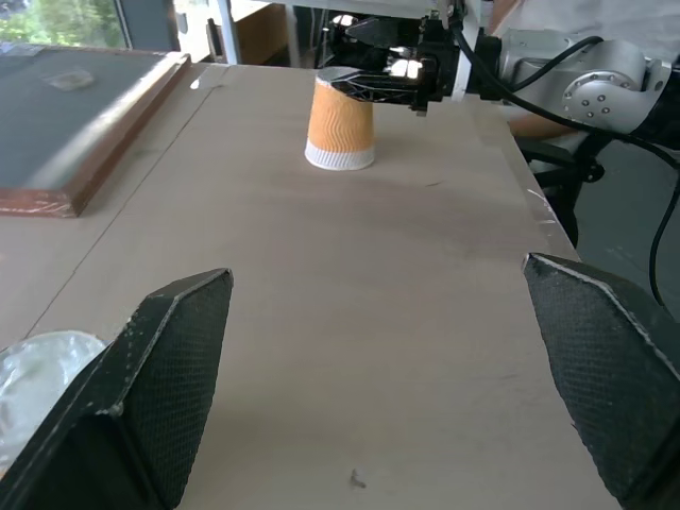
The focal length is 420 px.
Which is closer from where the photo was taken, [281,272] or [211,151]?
[281,272]

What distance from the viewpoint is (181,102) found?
0.540 metres

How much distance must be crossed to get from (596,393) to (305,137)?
444 mm

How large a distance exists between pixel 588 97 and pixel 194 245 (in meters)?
0.320

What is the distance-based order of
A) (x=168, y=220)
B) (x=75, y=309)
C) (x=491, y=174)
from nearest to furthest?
(x=75, y=309)
(x=168, y=220)
(x=491, y=174)

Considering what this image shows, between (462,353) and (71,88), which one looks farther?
(71,88)

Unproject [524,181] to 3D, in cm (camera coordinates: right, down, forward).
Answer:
(18.9, -7.8, 42.9)

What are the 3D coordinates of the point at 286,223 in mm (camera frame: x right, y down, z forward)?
(-46, -28, 362)

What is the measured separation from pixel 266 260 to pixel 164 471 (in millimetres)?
265

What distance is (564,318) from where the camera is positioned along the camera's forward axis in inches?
3.27

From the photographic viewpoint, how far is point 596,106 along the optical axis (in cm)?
30.8

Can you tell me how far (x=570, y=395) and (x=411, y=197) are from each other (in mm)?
330

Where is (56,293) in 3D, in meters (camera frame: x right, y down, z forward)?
(-0.200, 0.026, 0.293)

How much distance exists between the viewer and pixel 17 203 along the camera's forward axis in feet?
1.177

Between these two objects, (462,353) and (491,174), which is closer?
(462,353)

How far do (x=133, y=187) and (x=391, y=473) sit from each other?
337mm

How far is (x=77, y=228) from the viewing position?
0.346 m

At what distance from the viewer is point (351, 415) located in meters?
0.235

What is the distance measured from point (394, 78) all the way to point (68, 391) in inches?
12.90

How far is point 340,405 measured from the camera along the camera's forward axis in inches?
9.42

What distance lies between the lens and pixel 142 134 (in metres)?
0.474

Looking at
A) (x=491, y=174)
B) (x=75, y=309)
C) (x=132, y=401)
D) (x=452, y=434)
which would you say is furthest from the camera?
(x=491, y=174)

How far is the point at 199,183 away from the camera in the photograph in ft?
1.328
